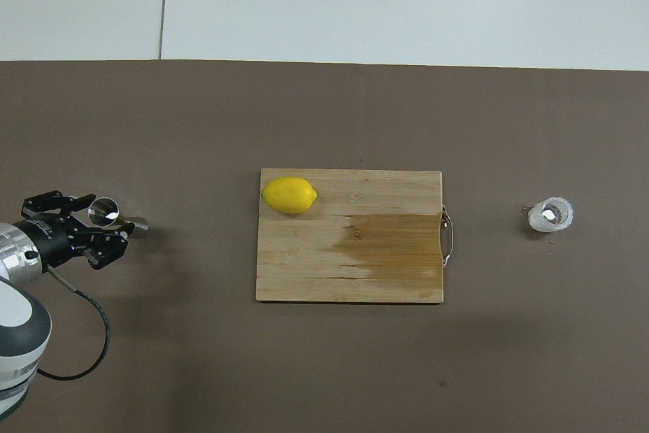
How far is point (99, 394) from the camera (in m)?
0.826
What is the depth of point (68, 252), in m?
0.673
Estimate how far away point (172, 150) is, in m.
0.898
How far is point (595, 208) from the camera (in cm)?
89.4
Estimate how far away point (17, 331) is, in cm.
51.6
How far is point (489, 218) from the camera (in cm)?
89.3
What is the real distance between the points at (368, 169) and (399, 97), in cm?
16.1
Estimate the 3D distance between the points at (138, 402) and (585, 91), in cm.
100.4
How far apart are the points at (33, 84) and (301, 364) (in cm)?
74.6
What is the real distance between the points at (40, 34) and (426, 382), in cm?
99.4
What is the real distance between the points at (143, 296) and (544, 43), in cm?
90.5
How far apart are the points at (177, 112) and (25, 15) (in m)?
0.367
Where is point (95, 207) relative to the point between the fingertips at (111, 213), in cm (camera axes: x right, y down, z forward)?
-1.9, -0.9, -1.4
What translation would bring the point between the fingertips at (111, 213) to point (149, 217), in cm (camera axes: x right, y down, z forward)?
1.9, -0.1, 9.9
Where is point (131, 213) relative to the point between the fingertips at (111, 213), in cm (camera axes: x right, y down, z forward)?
-1.4, -0.8, 9.9
